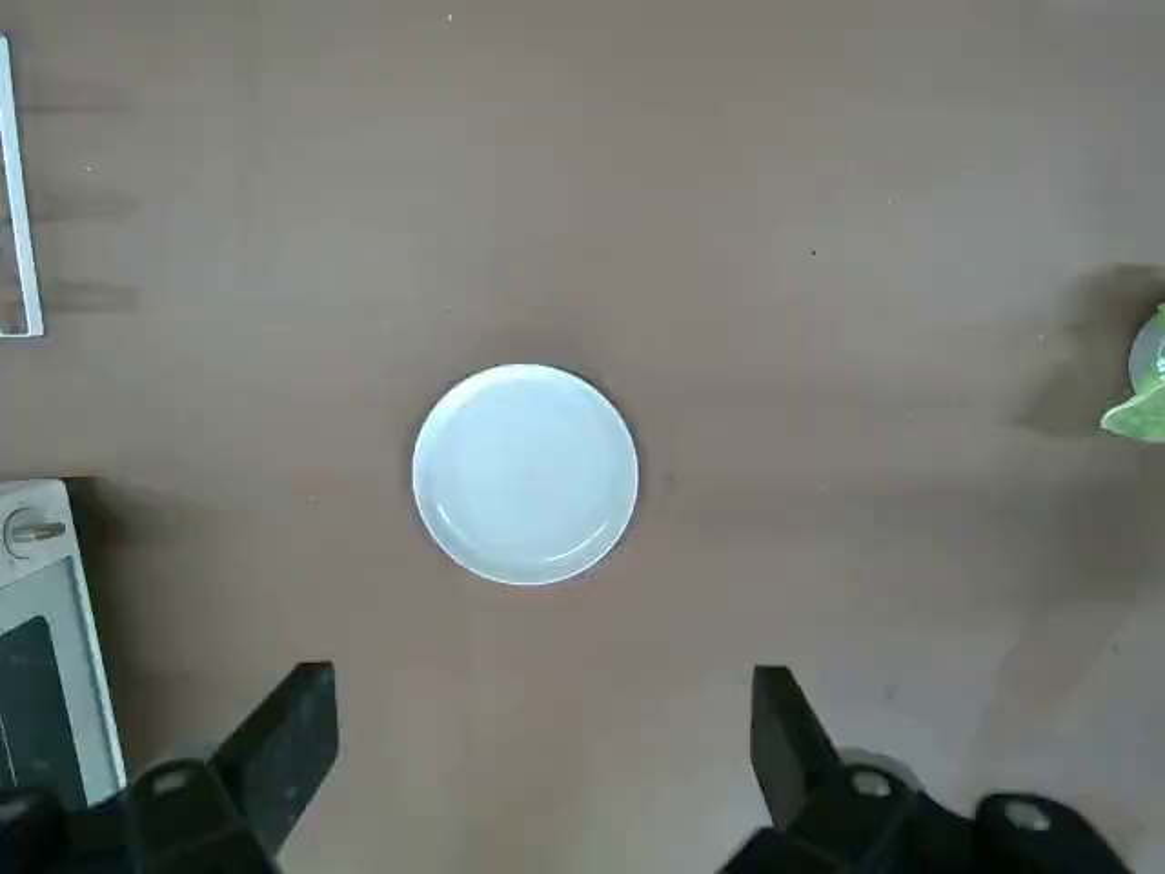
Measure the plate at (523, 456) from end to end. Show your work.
Real span ≈ 18.4 cm
Edges: (414, 475), (638, 475)
Apparent span = 638 − 414 = 224 px
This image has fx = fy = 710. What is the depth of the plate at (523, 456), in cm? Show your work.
Distance = focal length × real span / apparent span = 710 × 18.4 / 224 = 58.3 cm
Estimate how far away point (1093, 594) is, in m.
0.620
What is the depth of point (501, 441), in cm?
58.2
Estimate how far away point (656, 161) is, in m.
0.556
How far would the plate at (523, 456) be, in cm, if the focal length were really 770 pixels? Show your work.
Distance = focal length × real span / apparent span = 770 × 18.4 / 224 = 63.2 cm
